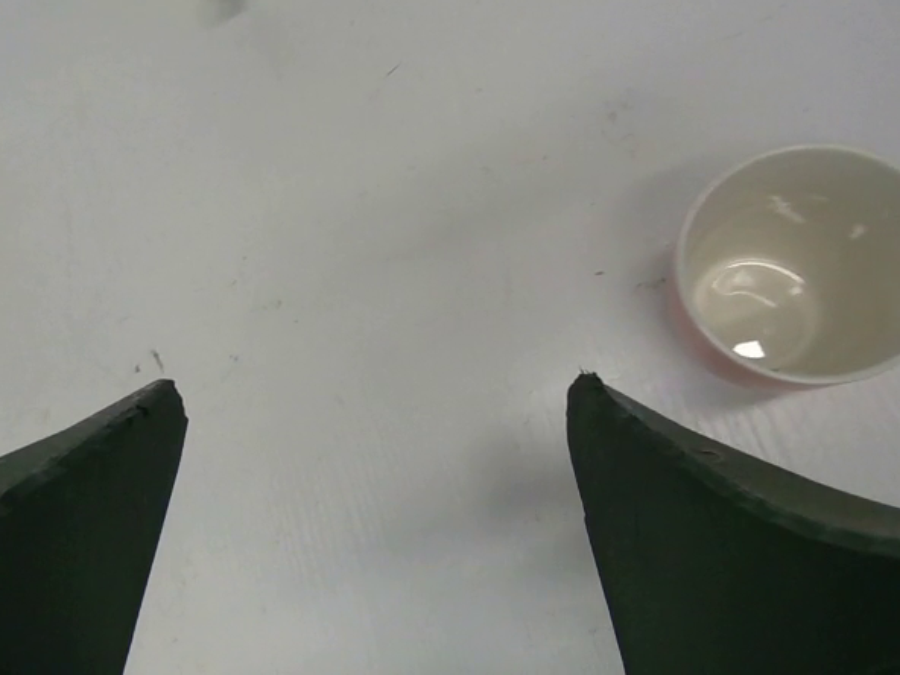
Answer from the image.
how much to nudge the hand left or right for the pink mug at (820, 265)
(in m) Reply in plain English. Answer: 0.191 m to the right or so.
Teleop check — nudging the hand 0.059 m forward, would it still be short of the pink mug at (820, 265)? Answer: Yes.
